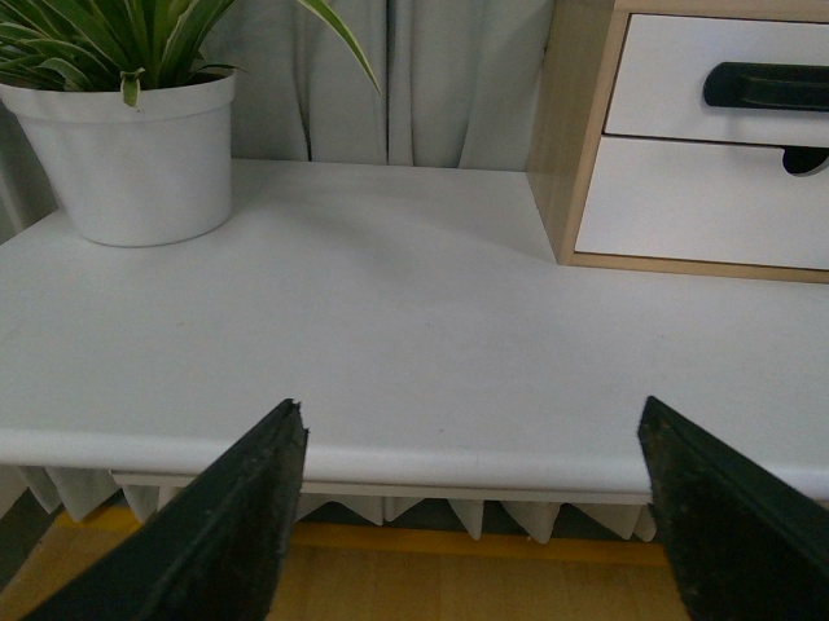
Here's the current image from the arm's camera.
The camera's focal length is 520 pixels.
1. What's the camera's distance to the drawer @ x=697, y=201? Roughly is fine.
16 inches.
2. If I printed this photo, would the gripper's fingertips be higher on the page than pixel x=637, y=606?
Yes.
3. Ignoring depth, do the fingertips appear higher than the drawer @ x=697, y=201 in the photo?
No.
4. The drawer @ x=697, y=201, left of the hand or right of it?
Right.
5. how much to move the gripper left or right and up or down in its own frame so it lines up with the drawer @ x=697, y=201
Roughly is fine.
9 inches right; 2 inches down.
